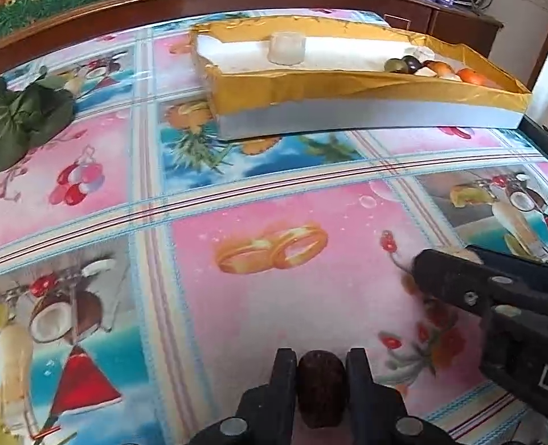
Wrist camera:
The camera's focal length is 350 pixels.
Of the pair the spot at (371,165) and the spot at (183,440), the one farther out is the spot at (371,165).
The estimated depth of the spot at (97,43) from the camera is 0.360 m.
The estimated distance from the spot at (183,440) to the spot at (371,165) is 0.182 m.
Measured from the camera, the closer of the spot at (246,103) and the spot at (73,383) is the spot at (73,383).
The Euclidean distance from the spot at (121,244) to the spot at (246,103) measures 0.106 m.
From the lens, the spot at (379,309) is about 0.142 m away.
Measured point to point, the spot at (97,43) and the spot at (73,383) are 0.407 m apart.
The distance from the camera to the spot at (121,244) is 0.162 m.
